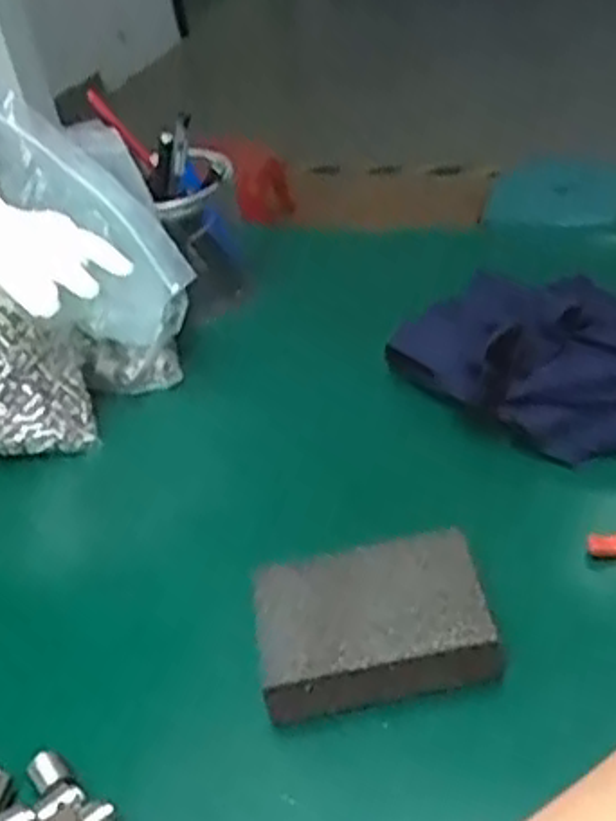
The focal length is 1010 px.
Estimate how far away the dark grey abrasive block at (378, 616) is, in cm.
44.0
